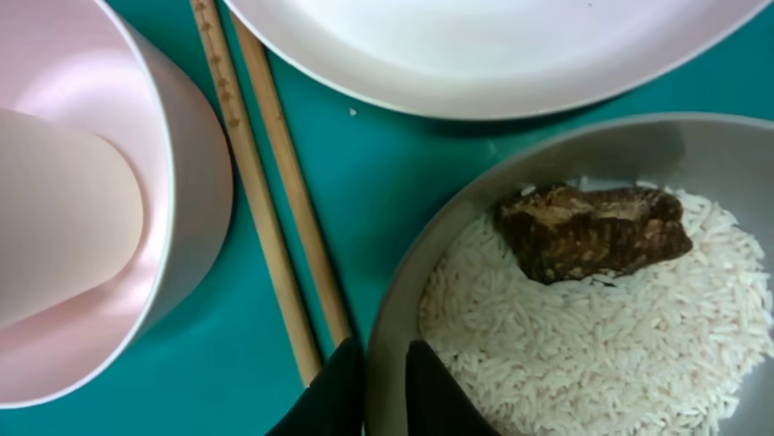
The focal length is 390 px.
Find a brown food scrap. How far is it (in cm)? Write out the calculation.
Pixel: (591, 230)
Edge pixels: (587, 191), (596, 273)
Apparent size = √((596 − 587)² + (273 − 191)²) = 82 px
Actual size ≈ 2.1 cm
Depth = focal length × actual size / apparent size = 390 × 2.1 / 82 = 10.0 cm
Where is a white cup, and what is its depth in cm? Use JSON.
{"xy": [61, 218], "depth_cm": 11.0}
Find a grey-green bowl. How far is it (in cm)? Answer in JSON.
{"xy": [485, 230], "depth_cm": 11.2}
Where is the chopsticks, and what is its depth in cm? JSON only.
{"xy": [261, 207], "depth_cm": 13.5}
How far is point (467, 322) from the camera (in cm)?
11.3
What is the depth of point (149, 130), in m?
0.141
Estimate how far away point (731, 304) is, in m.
0.102
